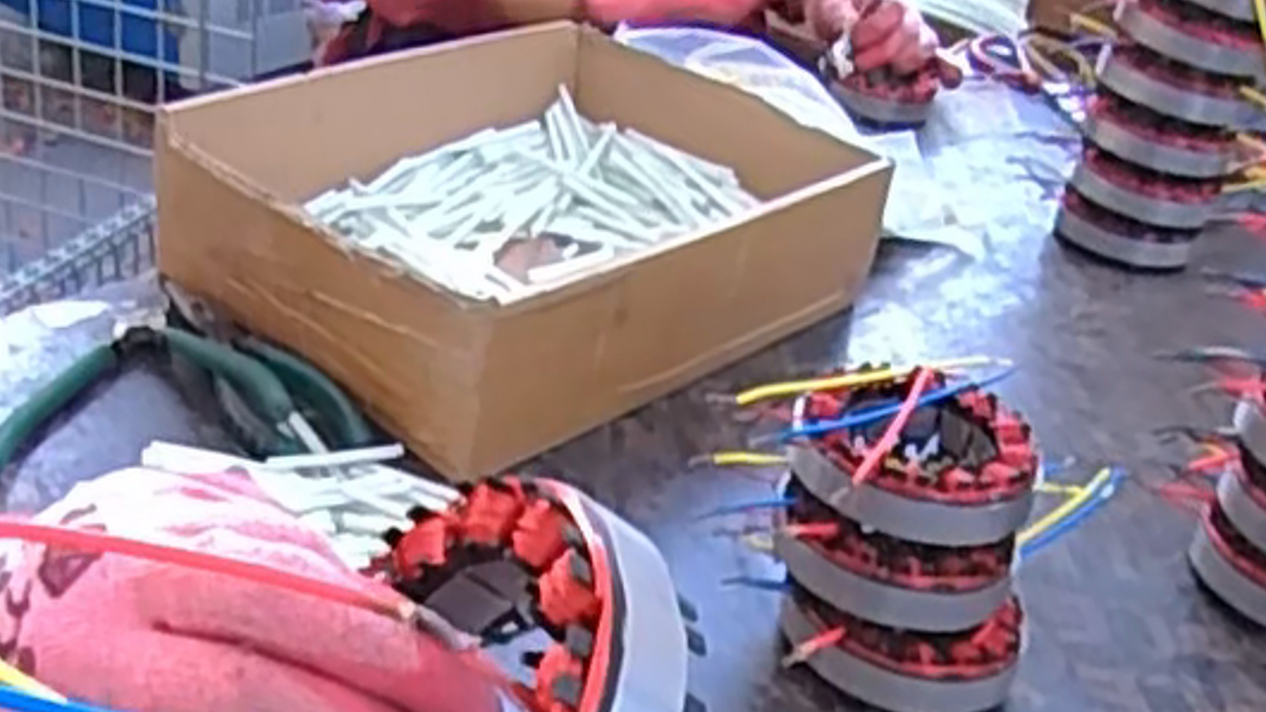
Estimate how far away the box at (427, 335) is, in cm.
78.7
